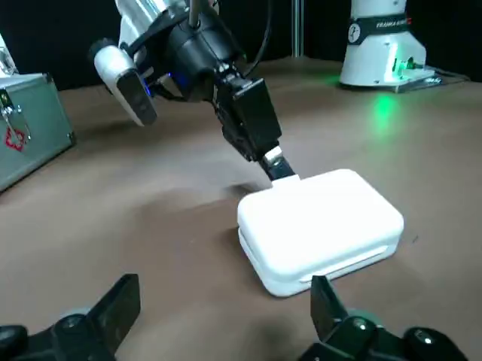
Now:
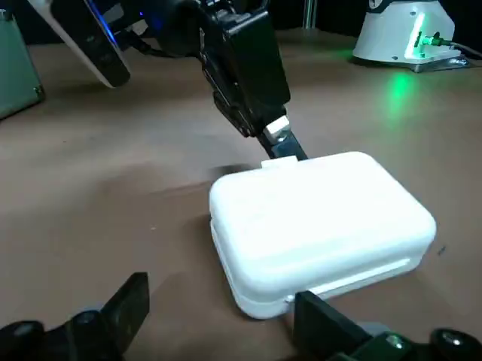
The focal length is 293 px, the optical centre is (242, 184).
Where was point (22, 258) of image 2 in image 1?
[96, 270]
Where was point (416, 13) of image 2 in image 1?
[389, 44]
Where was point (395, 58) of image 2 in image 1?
[377, 82]
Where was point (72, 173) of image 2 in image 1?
[116, 204]
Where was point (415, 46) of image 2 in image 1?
[393, 70]
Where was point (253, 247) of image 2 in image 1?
[274, 243]
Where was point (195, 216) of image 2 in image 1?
[226, 228]
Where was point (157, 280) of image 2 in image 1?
[202, 277]
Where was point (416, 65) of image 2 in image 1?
[396, 87]
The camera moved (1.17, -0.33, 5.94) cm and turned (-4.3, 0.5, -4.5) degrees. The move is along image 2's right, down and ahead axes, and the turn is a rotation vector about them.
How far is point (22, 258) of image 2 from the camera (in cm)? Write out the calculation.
Match in image 1: (96, 270)
Lens distortion: small
Without the rotation = (96, 270) rotated by (4.3, -0.5, 4.5) degrees = (90, 235)
Disparity in x = 90 - 22 = 68 px
Pixels from centre = 90 - 242 = -152 px
Depth = (focal length * move right - pixels from centre * move ahead) / disparity = (293 * 1.17 - (-152) * 5.94) / 68 = (342.81 - (-902.88)) / 68 = 1245.69 / 68 = 18.3 cm
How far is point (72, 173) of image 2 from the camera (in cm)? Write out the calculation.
Match in image 1: (116, 204)
Lens distortion: small
Without the rotation = (116, 204) rotated by (4.3, -0.5, 4.5) degrees = (113, 172)
Disparity in x = 113 - 72 = 41 px
Pixels from centre = 113 - 242 = -129 px
Depth = (focal length * move right - pixels from centre * move ahead) / disparity = (293 * 1.17 - (-129) * 5.94) / 41 = (342.81 - (-766.26)) / 41 = 1109.07 / 41 = 27.1 cm
